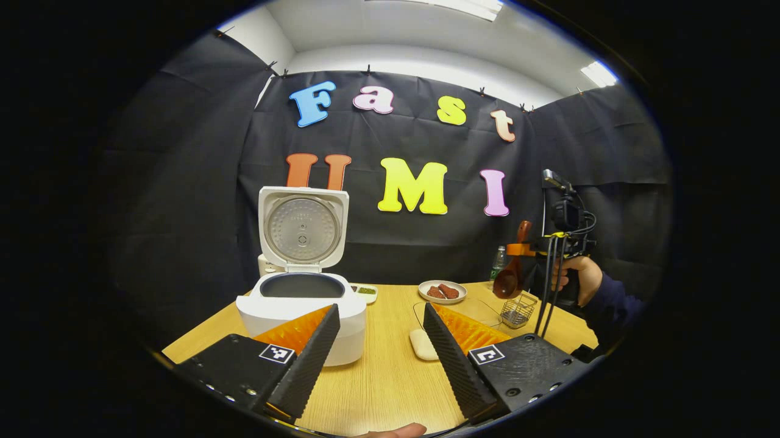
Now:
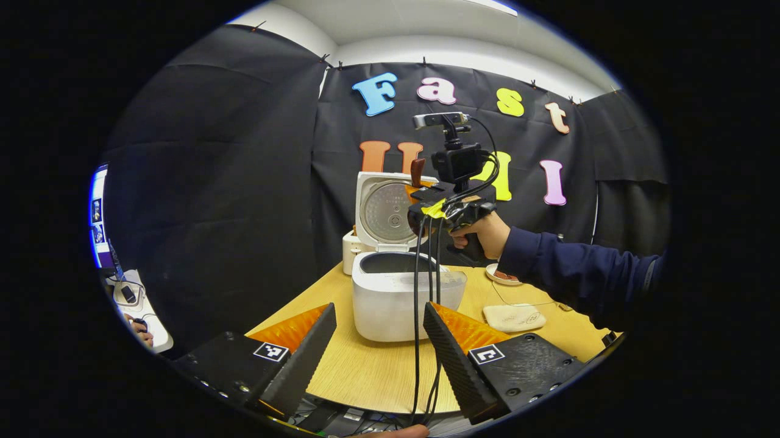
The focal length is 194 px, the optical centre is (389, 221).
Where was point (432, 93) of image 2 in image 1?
[369, 102]
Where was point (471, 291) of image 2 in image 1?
[399, 314]
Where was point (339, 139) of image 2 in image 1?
[268, 151]
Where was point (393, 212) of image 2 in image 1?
[300, 230]
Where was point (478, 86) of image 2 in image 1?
[419, 95]
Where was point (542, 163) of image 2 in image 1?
[483, 173]
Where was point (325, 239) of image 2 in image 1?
[251, 257]
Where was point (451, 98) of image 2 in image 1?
[387, 107]
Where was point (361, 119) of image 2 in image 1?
[292, 130]
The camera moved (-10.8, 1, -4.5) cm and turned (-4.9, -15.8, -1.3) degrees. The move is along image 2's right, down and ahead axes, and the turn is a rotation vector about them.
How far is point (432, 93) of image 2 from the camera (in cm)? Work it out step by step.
In image 1: (369, 102)
Lens distortion: too large to triangulate
Depth: about 85.7 cm
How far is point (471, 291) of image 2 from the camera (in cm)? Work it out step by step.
In image 1: (399, 314)
Lens distortion: too large to triangulate
Depth: about 57.4 cm
